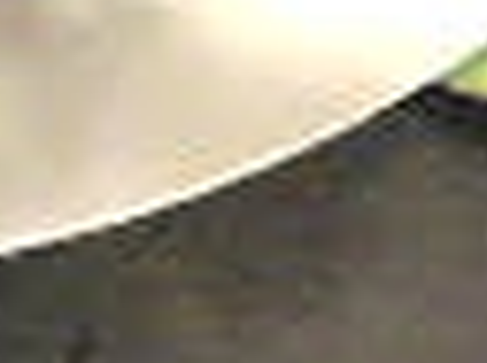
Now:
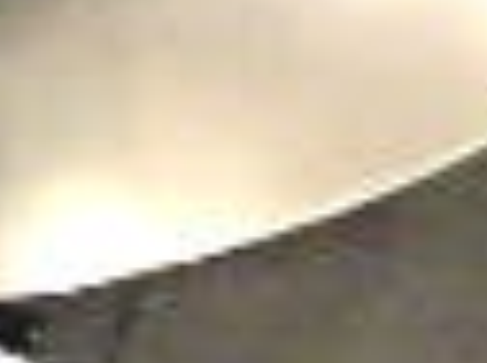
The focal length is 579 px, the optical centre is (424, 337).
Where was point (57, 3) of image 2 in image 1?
[4, 14]
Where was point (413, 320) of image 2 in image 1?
[365, 348]
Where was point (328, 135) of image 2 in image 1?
[223, 116]
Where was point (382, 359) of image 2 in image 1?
out of view
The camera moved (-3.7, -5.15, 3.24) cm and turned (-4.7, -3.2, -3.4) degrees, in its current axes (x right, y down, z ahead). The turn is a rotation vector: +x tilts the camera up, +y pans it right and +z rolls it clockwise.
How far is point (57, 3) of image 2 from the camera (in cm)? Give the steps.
In image 1: (4, 14)
Lens distortion: too large to triangulate
Estimated depth ~ 15.5 cm
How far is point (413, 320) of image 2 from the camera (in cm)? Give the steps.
In image 1: (365, 348)
Lens distortion: small
With the camera's turn undone = (365, 348) rotated by (4.7, 3.2, 3.4) degrees = (398, 298)
Parallax in y = 298 - 320 = -22 px
Pixels from centre = 298 - 337 = -39 px
Depth = (focal length * move down - pixels from centre * move ahead) / parallax = (579 * (-5.15) - (-39) * 3.24) / (-22) = (-2981.85 - (-126.36)) / (-22) = -2855.49 / (-22) = 129.8 cm
